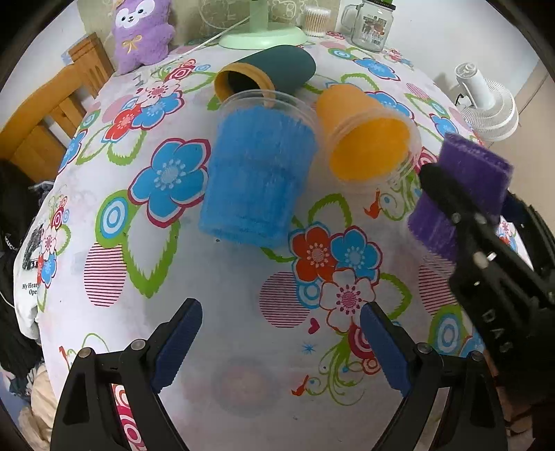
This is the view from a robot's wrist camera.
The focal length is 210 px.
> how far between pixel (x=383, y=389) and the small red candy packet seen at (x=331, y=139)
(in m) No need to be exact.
No small red candy packet in view, so I can't say.
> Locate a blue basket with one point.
I can't find the blue basket in this picture.
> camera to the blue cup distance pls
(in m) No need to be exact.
In camera coordinates, the blue cup has a depth of 0.10 m.
